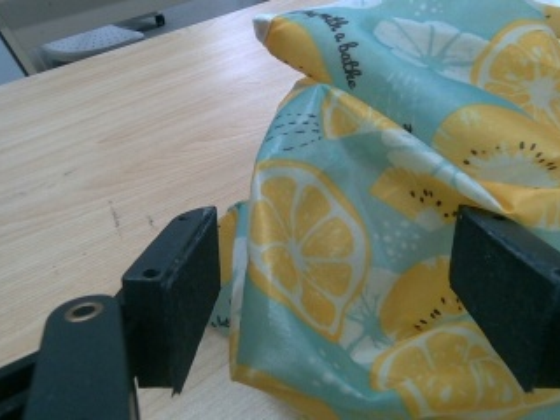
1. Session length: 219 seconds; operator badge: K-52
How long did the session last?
219 seconds
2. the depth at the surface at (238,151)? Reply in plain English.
0.304 metres, roughly.
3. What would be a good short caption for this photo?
Gripper reaching for citrus-print material
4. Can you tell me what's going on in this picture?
Black gripper fingers are positioned around a crumpled teal and yellow fruit-print item resting on a light wood tabletop.
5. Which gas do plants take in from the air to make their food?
Carbon dioxide
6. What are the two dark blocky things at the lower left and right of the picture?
Gripper fingers
